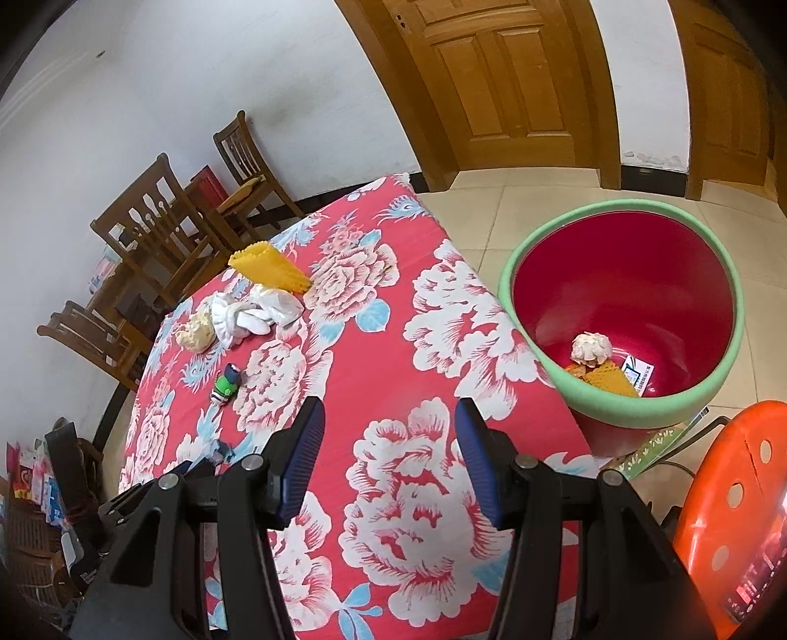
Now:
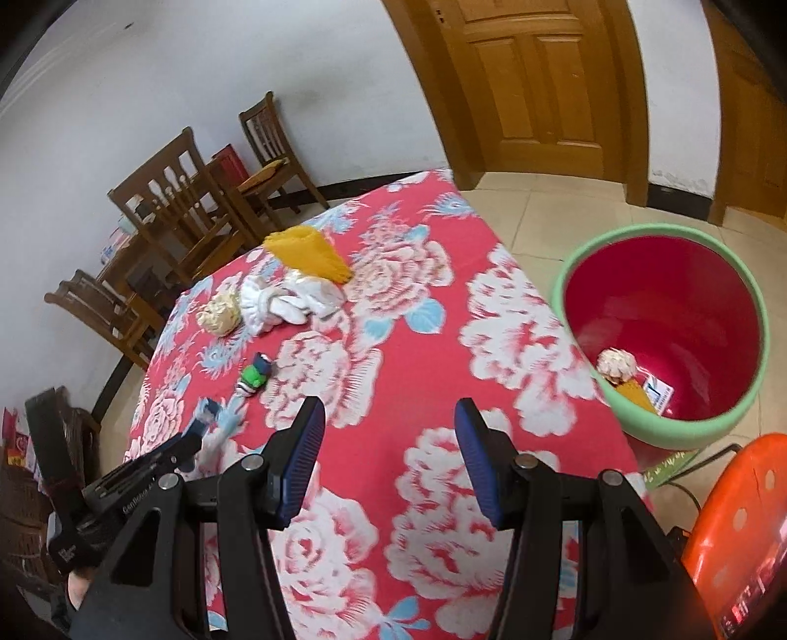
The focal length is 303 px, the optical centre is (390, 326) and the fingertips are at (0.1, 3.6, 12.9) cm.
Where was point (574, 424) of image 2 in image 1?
[514, 407]
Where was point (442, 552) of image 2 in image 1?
[389, 539]
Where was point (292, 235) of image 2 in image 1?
[250, 252]
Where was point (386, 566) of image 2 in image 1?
[340, 554]
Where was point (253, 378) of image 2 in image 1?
[224, 387]
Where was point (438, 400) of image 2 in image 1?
[383, 393]
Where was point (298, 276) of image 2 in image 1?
[260, 290]
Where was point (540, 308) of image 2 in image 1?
[482, 297]
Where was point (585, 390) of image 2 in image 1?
[526, 373]
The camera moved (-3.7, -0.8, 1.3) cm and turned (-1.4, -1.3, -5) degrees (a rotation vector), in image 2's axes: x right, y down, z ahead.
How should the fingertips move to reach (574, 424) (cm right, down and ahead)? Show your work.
Same point in image 1: (514, 407)
Lens distortion: too large to triangulate
Estimated depth ≈ 15.1 cm
Right of the camera ≈ 11.1 cm
Down from the camera ≈ 5.9 cm
From the fingertips = (right, down, depth) − fingertips = (11.1, 5.9, 15.1) − (0.1, 3.6, 12.9) = (11.0, 2.3, 2.2) cm
Would closing now pinch that exact spot? no
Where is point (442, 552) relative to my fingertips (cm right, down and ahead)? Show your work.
Same point in image 1: (389, 539)
Lens distortion: too large to triangulate
Estimated depth ≈ 13.4 cm
Right of the camera ≈ 2.9 cm
Down from the camera ≈ 12.7 cm
From the fingertips = (right, down, depth) − fingertips = (2.9, 12.7, 13.4) − (0.1, 3.6, 12.9) = (2.8, 9.1, 0.5) cm
Would closing now pinch that exact spot? no
